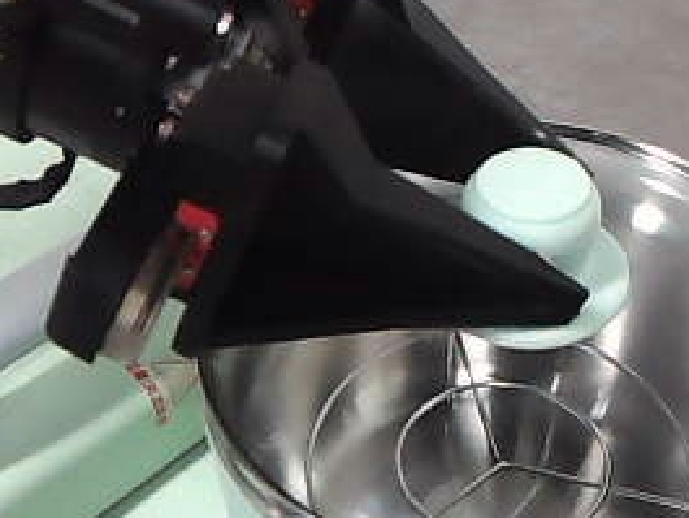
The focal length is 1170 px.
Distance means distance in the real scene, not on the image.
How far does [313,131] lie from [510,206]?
0.188 feet

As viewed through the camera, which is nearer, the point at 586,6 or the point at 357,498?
the point at 357,498

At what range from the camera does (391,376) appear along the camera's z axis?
332 millimetres

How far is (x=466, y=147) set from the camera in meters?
0.287

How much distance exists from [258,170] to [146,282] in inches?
1.27

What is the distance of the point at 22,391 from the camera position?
0.326 metres

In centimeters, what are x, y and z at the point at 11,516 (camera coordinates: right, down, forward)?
(-9.0, 7.0, 32.2)

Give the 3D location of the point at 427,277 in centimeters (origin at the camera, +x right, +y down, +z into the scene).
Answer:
(1.7, 0.4, 23.7)

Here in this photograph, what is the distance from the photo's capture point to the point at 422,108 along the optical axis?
283mm

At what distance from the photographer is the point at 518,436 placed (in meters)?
0.326

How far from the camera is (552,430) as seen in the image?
326mm

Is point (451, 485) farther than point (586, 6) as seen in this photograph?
No

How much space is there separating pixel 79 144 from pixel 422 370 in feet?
0.422

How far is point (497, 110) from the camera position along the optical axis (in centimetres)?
28.2

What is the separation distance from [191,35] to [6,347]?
126mm

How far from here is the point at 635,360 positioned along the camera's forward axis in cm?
32.9

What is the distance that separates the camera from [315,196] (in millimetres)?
222

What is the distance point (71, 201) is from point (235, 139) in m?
0.211

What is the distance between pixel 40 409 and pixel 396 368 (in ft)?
0.325

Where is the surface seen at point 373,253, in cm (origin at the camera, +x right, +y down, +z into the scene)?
(0.6, -0.1, 23.2)
